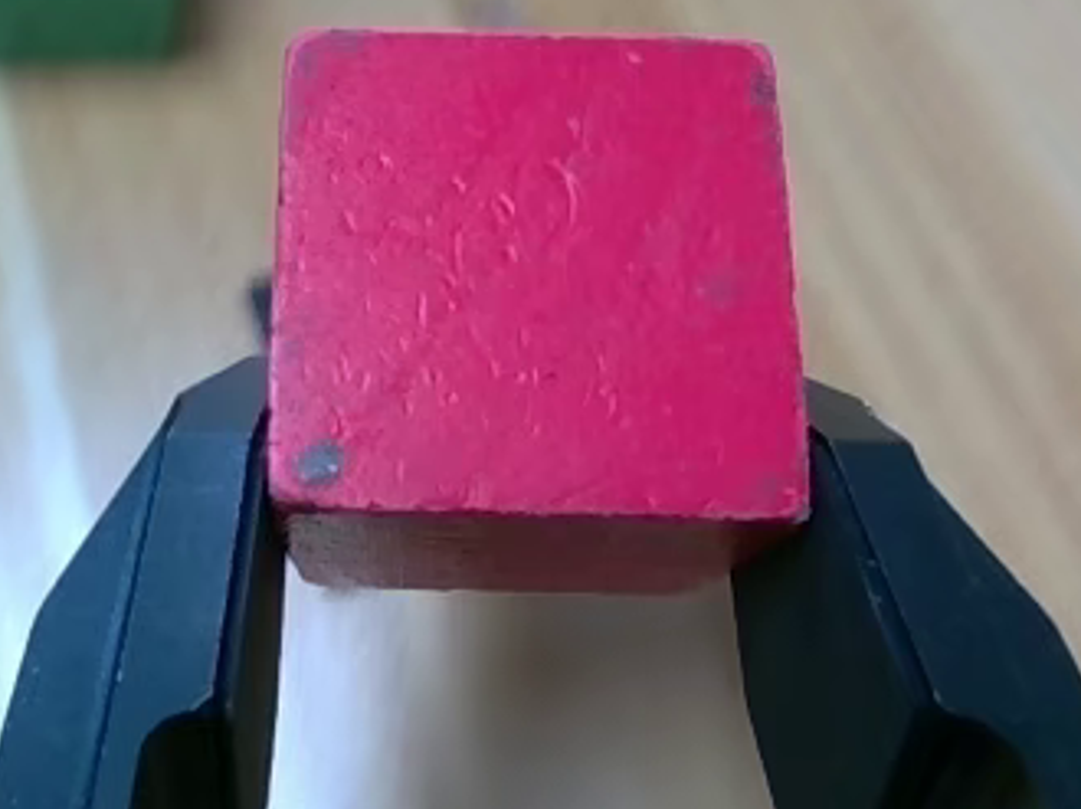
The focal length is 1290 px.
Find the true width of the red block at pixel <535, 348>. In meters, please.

0.042

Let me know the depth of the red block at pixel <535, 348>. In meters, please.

0.101

